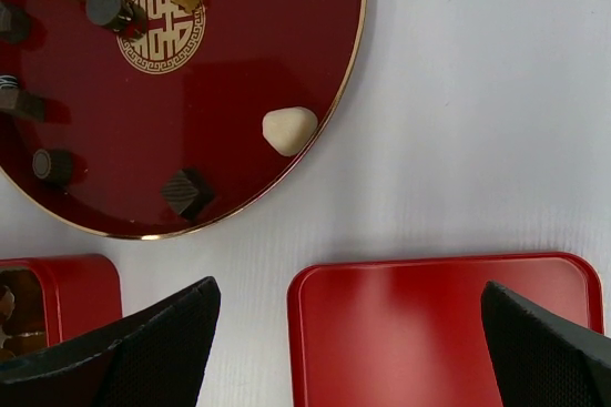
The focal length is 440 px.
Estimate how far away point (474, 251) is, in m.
0.263
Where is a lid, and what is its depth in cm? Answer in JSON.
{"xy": [444, 384], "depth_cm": 26.6}
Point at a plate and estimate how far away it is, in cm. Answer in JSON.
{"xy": [255, 52], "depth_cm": 28.3}
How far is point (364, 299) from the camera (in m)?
0.274
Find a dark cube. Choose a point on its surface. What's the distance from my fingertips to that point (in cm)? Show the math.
Where the fingertips would meet: pixel (348, 291), depth ≈ 14.9 cm
Dark cube: pixel (185, 189), depth ≈ 28.0 cm
Forward = object depth − fingertip depth = 28.0 − 14.9 = 13.1 cm
Right of the fingertips ≈ -10.8 cm
Down from the fingertips ≈ -5.0 cm
Straight-line distance = √(forward² + right² + down²) = √(13.1² + (-10.8)² + (-5.0)²) = 17.7 cm
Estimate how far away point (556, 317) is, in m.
0.112
